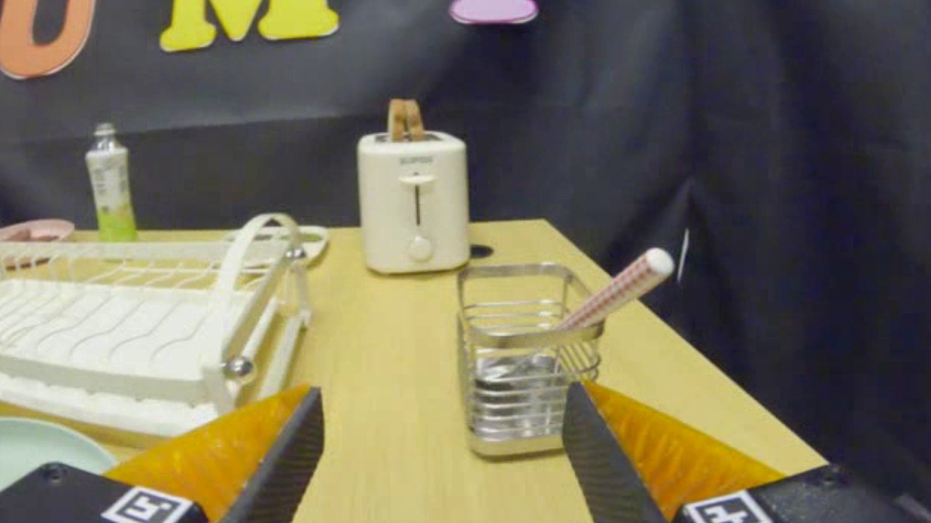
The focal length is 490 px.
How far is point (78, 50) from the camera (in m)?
0.70
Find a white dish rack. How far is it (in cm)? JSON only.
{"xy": [75, 321], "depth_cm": 35.0}
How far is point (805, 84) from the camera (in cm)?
56.3
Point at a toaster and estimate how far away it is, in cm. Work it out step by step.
Pixel: (414, 199)
Endpoints: (359, 205), (467, 199)
Span in the image = √((467 − 359)² + (205 − 199)²) = 108 px
Physical span ≈ 12.1 cm
Depth = focal length × physical span / span in the image = 490 × 12.1 / 108 = 54.9 cm
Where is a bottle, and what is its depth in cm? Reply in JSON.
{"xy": [111, 181], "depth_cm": 55.5}
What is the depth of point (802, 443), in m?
0.22
